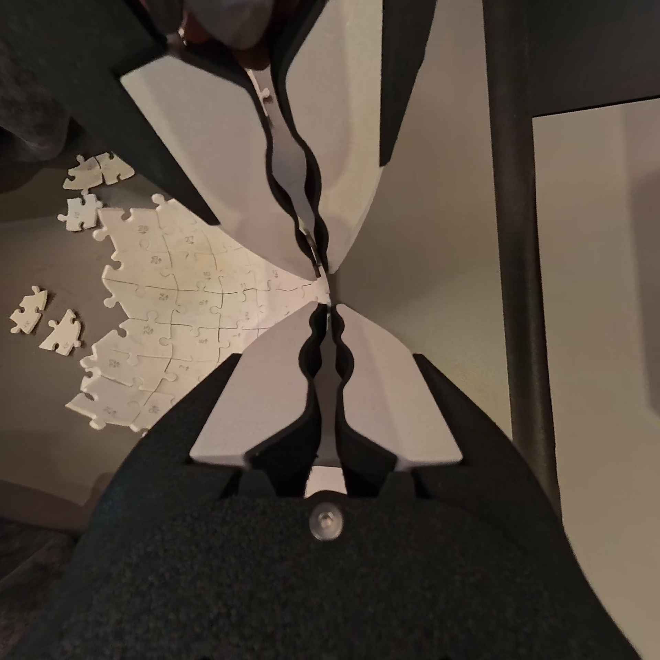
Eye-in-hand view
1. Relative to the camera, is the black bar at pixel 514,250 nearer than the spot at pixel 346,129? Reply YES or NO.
NO
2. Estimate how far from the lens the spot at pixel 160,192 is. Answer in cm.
21.8
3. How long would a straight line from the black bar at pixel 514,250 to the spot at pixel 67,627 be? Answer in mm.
228
